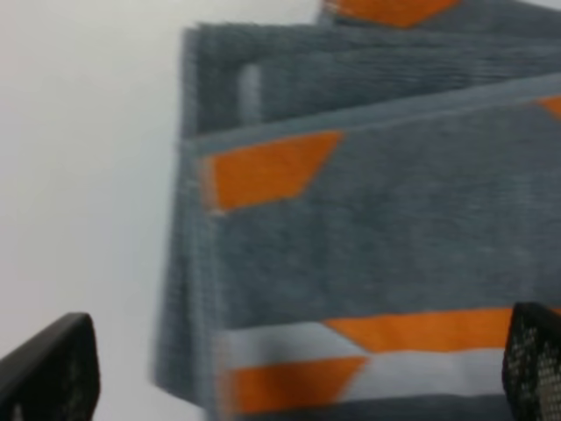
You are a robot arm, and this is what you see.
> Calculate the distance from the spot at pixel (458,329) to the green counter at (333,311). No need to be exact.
I can't see the green counter here.
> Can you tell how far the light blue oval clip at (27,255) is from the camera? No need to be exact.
The camera can't see the light blue oval clip from here.
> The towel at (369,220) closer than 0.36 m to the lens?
Yes.
